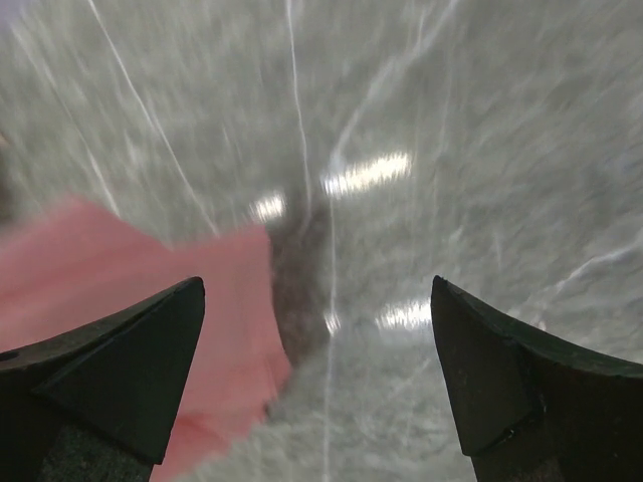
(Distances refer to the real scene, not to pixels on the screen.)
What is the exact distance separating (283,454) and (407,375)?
17.2 cm

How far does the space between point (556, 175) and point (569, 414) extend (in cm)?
21.8

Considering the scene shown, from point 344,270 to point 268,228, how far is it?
0.077 metres

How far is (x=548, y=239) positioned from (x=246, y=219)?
0.776ft

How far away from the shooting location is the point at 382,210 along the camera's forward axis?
0.970ft

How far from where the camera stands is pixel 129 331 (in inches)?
3.75

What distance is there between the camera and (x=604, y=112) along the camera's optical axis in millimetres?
226

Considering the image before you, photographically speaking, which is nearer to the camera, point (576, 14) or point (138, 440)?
point (138, 440)

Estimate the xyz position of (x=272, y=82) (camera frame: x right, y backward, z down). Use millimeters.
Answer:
(-45, -312, -124)

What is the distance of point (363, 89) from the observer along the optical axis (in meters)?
0.283

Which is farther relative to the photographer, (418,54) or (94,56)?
(94,56)

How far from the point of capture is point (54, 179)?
1.504ft

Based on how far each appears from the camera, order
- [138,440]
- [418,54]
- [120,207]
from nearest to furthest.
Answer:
1. [138,440]
2. [418,54]
3. [120,207]

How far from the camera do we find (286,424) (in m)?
0.384

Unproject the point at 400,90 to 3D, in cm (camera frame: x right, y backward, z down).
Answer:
(4.9, -27.1, -10.2)

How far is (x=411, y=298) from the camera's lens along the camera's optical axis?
300 mm

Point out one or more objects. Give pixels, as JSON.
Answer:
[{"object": "pink t-shirt", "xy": [111, 266]}]

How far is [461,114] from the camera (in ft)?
0.848
